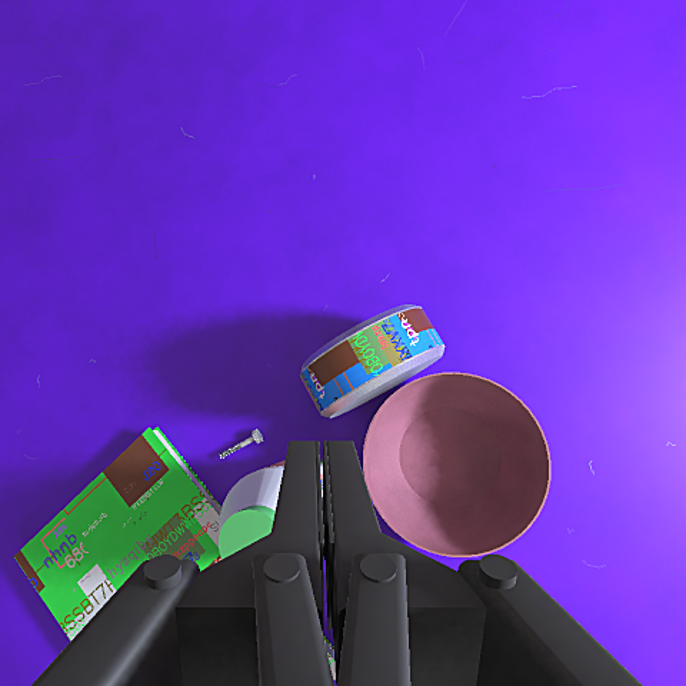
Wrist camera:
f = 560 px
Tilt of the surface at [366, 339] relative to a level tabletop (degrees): 7
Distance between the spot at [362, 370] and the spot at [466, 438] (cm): 10.9
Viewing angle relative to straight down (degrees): 10
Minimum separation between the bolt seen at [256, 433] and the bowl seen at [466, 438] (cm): 7.9
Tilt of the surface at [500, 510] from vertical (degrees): 32
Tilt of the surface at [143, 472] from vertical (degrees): 90
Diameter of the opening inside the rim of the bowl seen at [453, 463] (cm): 10.2
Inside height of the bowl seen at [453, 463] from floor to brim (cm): 4.5
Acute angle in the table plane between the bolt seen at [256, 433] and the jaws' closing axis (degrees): 28
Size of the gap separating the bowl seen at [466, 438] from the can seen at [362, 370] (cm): 0.5
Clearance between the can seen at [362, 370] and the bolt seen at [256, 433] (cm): 5.6
